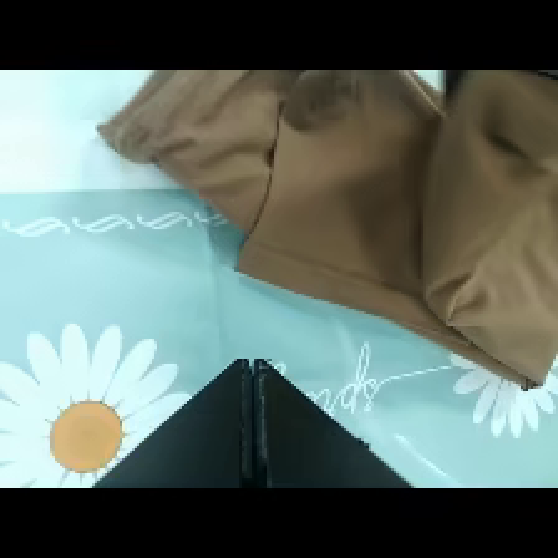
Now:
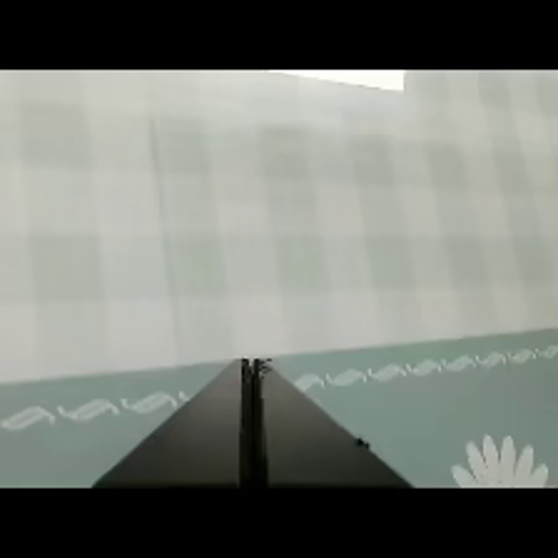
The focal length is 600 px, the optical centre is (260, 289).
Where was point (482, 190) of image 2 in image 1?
out of view
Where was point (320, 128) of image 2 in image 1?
out of view
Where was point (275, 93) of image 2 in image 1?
out of view
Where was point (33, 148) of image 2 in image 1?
out of view
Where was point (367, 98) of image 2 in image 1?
out of view
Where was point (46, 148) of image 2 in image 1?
out of view
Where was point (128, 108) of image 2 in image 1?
out of view
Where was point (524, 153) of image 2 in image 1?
out of view
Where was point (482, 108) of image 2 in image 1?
out of view
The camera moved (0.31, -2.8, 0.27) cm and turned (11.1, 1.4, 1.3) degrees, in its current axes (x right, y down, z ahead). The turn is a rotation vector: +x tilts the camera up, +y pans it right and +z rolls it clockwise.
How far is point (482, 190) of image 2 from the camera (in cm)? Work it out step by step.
Same point in image 1: out of view, so can't triangulate
Depth ≈ 49.8 cm
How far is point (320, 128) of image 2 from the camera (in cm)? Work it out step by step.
Same point in image 1: out of view, so can't triangulate
Depth ≈ 43.4 cm
